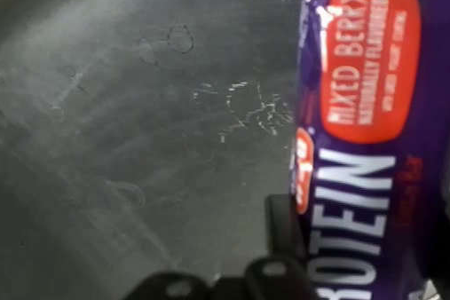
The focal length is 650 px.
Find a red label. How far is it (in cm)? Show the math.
Pixel: (370, 31)
Endpoints: (323, 53), (417, 56)
Size in the image = √((417 − 323)² + (56 − 53)²) = 94 px
Physical size ≈ 1.8 cm
Distance = focal length × physical size ÷ size in the image = 650 × 1.8 ÷ 94 = 12.4 cm
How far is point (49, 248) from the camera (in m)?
0.439
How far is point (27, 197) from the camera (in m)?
0.438
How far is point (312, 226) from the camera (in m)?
0.147
